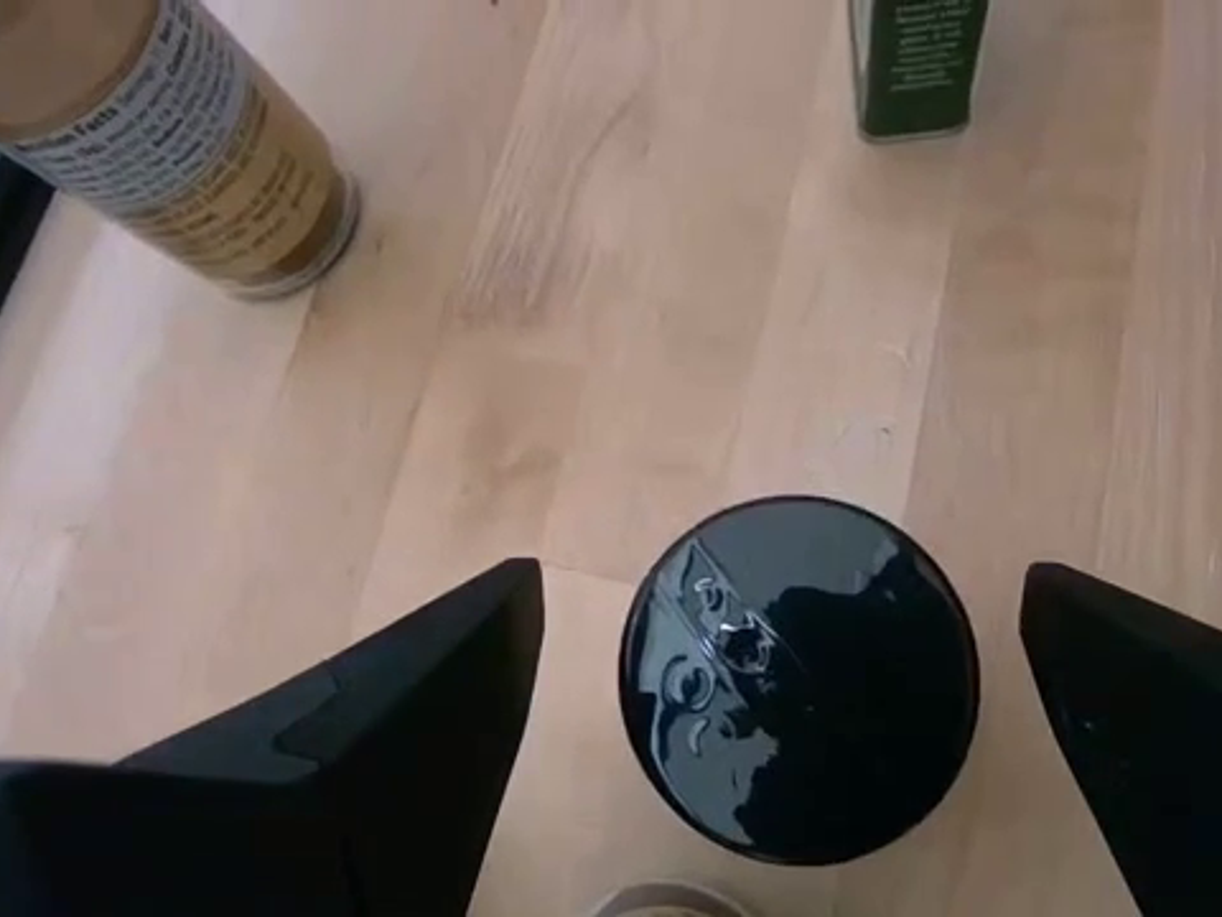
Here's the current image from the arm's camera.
Compared with the black lid, which side is the tan jar on in the image, left or right? Left
For the tan jar, the stationary target, which direction must the green tin located at x=920, y=64 be moved horizontally in the image? Left
From the camera's point of view, does the green tin located at x=920, y=64 need to move closer or farther to get to the black lid? Closer
Is the 2.3in opening of the gripper too small for the black lid? Return a boolean. False
